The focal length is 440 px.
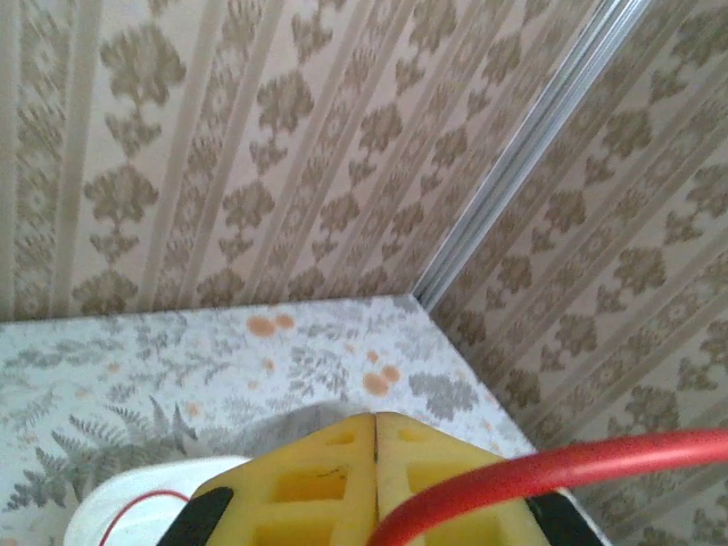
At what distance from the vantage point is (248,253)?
59.8cm

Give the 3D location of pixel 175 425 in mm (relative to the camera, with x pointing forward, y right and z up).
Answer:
(457, -199, -158)

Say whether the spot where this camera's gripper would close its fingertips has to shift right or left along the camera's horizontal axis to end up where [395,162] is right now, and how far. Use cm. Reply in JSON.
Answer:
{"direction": "right", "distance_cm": 3.7}

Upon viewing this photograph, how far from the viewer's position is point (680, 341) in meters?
0.581

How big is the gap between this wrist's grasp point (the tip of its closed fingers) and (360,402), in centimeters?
52.1

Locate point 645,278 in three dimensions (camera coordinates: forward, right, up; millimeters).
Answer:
(611, 386, -6)

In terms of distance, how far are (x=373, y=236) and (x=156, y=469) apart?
0.456 m

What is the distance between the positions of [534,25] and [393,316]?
1.586ft

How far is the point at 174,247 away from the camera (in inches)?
20.79

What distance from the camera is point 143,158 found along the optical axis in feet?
1.435

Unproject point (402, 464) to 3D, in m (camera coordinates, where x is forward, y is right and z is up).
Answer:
(0.070, 0.005, -0.030)

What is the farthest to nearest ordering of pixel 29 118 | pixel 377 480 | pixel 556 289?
pixel 556 289 > pixel 29 118 > pixel 377 480

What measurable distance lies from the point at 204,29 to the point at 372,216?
13.91 inches

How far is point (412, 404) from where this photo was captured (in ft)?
2.085

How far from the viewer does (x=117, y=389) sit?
0.458 m

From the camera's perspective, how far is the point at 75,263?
0.475m

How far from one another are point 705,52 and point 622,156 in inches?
5.80

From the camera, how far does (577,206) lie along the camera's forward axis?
0.680 metres

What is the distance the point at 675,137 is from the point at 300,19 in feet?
1.643

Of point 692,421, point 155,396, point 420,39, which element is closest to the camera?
point 155,396

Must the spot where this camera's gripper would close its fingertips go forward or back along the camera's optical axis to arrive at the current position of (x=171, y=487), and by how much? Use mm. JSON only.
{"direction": "forward", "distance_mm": 278}

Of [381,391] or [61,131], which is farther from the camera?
[381,391]

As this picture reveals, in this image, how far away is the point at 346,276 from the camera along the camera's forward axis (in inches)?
29.51

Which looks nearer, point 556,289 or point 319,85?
point 319,85

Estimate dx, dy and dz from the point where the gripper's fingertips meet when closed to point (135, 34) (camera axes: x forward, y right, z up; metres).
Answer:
(0.271, -0.195, 0.233)

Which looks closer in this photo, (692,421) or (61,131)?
(61,131)

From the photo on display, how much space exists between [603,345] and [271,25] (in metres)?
0.608
